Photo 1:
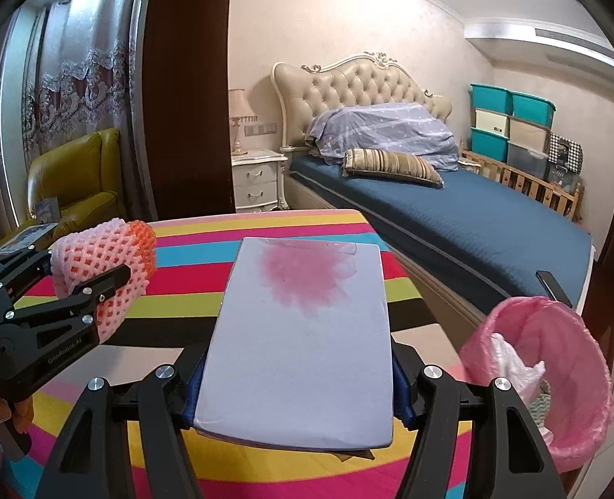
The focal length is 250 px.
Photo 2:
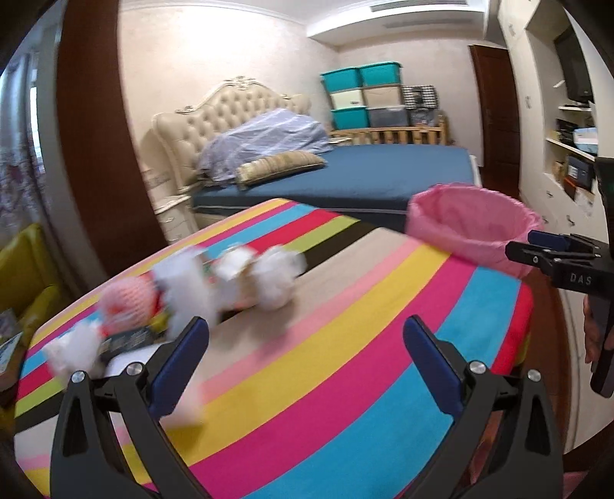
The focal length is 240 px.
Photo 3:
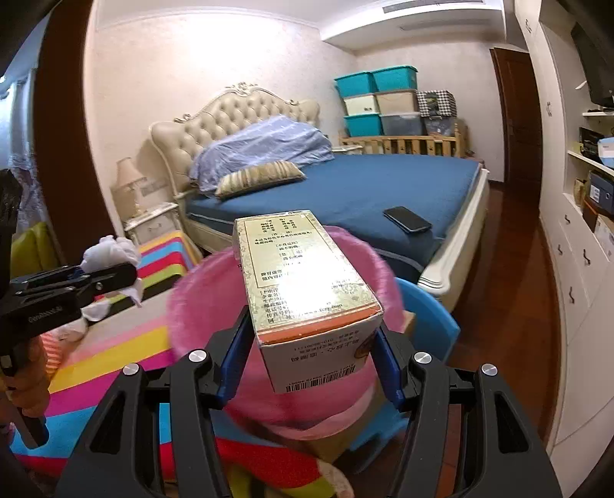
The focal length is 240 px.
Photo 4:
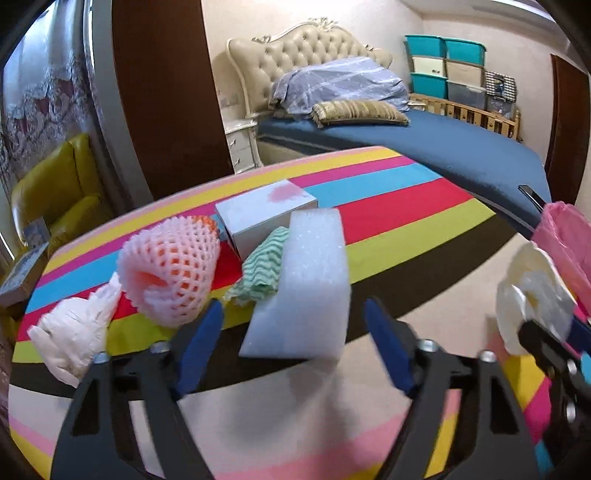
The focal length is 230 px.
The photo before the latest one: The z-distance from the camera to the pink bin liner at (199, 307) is 258 mm.
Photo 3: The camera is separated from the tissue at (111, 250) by 129 mm.
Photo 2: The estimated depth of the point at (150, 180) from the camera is 1543 mm.
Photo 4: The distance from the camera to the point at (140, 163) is 506 mm.
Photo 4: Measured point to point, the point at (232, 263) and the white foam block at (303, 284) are 140 mm apart.
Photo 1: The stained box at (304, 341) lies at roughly 82 mm from the camera.
